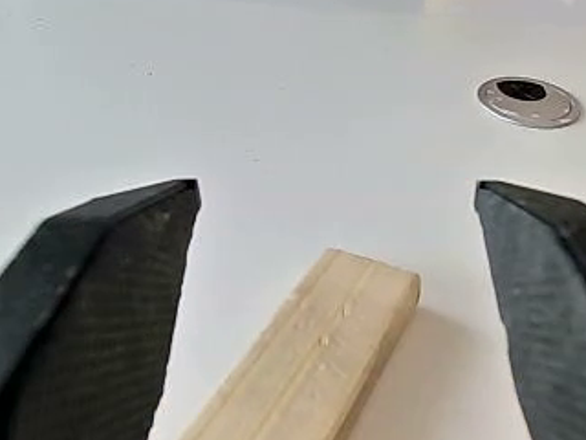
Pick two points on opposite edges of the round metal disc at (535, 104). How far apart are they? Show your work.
Real size ≈ 5.8 cm
Endpoints: (479, 90), (580, 115)
Apparent size = √((580 − 479)² + (115 − 90)²) = 104 px
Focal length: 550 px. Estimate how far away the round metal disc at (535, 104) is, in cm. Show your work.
Depth = focal length × real size ÷ apparent size = 550 × 5.8 ÷ 104 = 30.7 cm
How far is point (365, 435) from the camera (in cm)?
16.0
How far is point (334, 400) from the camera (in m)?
0.147
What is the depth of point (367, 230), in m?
0.232
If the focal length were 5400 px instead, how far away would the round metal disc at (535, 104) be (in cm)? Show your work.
Depth = focal length × real size ÷ apparent size = 5400 × 5.8 ÷ 104 = 301.2 cm
